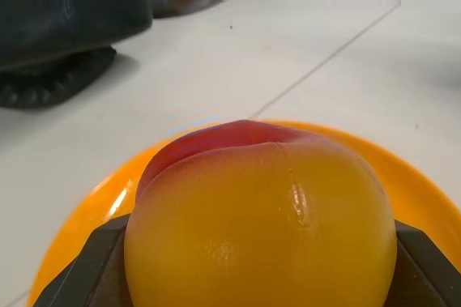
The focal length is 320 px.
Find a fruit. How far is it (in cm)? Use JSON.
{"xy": [260, 258], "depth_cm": 6.2}
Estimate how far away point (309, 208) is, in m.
0.063
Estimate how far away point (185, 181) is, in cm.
7.0
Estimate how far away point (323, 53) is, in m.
0.309
